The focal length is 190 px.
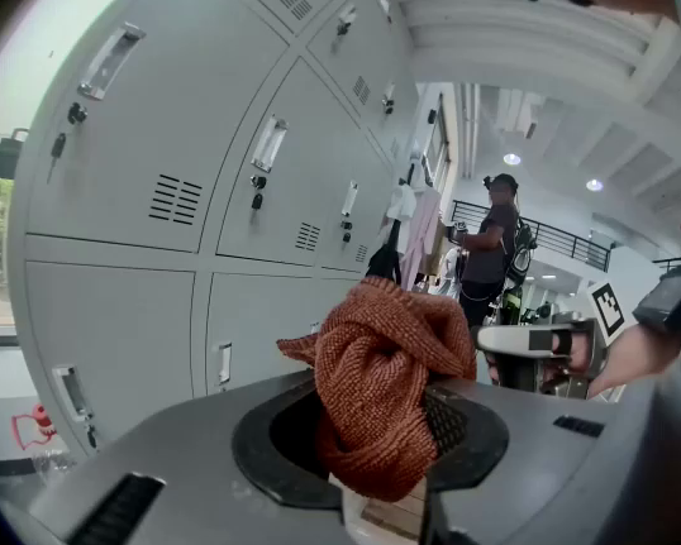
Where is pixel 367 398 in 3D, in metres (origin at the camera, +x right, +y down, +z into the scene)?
(0.010, 0.053, 0.070)

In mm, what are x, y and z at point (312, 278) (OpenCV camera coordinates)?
(-69, 15, 459)

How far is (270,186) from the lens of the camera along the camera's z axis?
1.052ft

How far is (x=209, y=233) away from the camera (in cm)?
26.3

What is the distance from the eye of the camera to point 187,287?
25.4 cm

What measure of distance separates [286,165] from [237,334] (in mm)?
331

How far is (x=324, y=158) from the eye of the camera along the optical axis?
1.297 feet

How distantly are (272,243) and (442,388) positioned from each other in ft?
1.153

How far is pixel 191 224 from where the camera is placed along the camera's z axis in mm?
240

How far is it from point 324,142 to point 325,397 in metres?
0.461

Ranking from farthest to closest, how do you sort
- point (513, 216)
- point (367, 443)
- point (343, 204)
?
point (513, 216)
point (343, 204)
point (367, 443)

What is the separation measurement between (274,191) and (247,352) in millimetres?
317

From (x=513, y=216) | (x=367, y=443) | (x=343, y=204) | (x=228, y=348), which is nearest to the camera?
(x=367, y=443)

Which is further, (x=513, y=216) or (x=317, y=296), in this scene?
(x=513, y=216)

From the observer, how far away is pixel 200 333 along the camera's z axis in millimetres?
280

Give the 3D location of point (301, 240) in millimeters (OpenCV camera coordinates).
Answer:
(-84, -68, 410)

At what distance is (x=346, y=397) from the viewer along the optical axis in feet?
0.236

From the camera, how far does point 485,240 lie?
1002 mm

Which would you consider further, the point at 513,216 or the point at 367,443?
the point at 513,216

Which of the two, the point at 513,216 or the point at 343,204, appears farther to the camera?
the point at 513,216

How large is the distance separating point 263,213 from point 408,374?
33.7cm

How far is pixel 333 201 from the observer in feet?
1.491

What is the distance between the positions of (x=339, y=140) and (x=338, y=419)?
1.686 ft
